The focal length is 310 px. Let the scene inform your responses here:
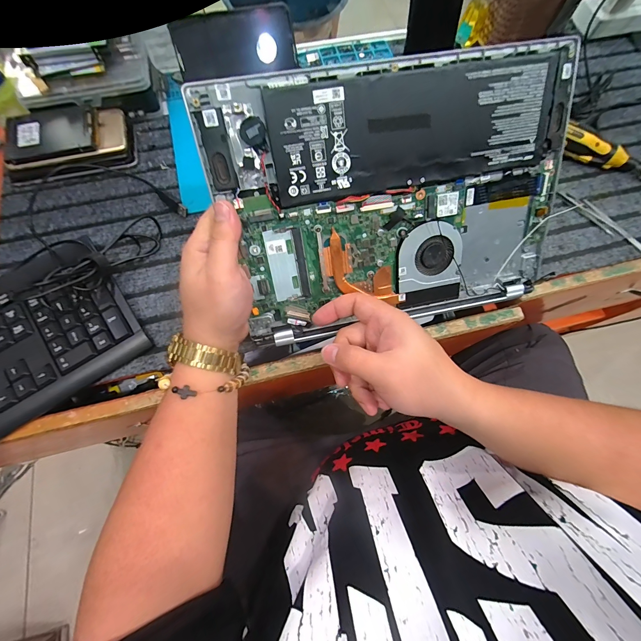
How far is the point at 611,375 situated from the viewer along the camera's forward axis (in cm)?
120.6

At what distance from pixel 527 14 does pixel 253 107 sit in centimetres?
45.0

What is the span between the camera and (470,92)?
0.252 m

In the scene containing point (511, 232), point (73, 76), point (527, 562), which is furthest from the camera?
point (73, 76)

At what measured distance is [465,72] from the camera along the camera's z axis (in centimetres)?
24.5

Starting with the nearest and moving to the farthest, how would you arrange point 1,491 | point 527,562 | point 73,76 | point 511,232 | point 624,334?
point 527,562, point 511,232, point 73,76, point 1,491, point 624,334

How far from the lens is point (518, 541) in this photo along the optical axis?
0.758ft

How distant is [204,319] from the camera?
26.4 centimetres

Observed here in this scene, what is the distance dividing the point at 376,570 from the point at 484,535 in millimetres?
94

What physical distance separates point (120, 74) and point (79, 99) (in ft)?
0.193

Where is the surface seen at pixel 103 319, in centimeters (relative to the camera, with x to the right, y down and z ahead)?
(-22.4, -0.1, 31.9)

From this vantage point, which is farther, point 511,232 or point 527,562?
point 511,232

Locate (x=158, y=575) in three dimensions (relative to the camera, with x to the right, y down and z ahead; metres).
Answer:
(-0.120, 0.189, 0.228)

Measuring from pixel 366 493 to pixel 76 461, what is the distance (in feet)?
3.577

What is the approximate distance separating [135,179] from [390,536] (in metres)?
0.485

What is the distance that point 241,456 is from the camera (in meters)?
0.490

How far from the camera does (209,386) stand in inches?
10.86

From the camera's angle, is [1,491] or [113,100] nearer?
[113,100]

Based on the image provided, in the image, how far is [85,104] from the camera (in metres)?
0.382

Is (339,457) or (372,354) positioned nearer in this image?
(372,354)

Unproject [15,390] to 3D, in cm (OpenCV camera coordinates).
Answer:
(-29.3, 6.7, 29.6)

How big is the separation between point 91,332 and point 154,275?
0.287ft

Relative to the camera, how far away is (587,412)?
262mm
